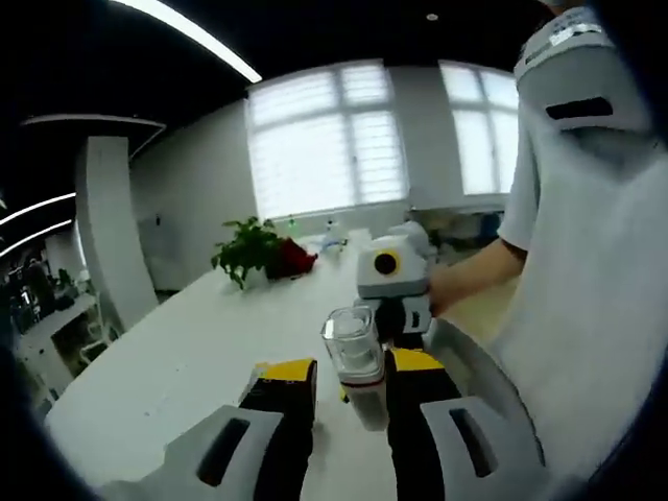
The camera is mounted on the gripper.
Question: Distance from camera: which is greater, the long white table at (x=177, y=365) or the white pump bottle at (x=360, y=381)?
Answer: The long white table

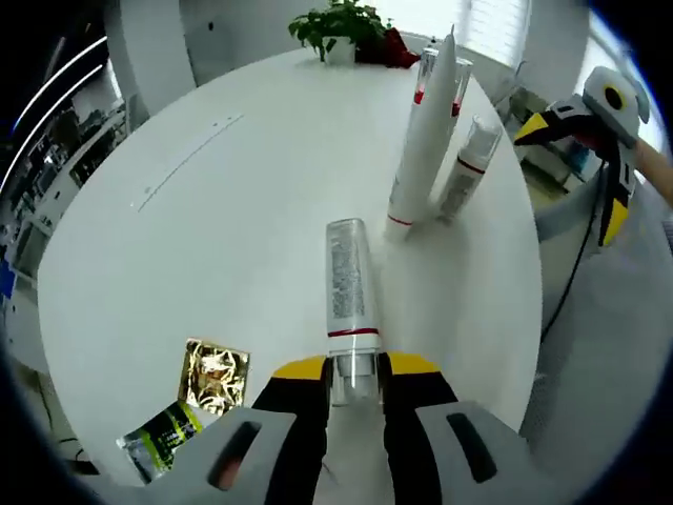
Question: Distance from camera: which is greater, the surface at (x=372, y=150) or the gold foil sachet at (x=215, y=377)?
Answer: The surface at (x=372, y=150)

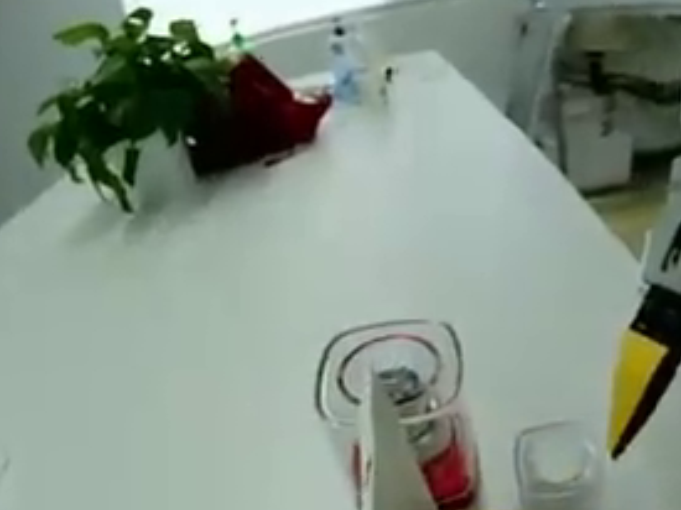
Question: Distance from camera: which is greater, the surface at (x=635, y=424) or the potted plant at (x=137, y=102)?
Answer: The potted plant at (x=137, y=102)

